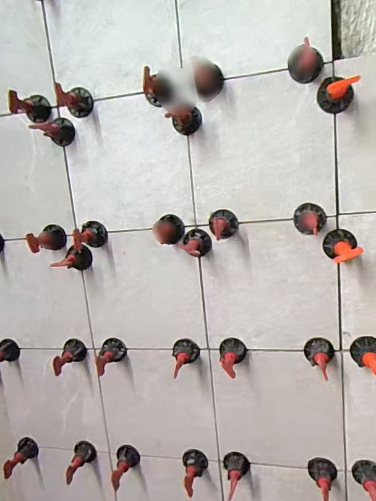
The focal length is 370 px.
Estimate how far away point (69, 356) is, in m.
0.44
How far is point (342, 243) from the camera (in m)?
0.36
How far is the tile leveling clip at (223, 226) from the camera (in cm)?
38.6
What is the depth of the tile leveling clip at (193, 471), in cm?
44.4
